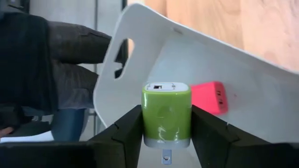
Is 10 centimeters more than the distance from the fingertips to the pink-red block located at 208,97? Yes.
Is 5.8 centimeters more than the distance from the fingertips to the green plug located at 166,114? Yes.
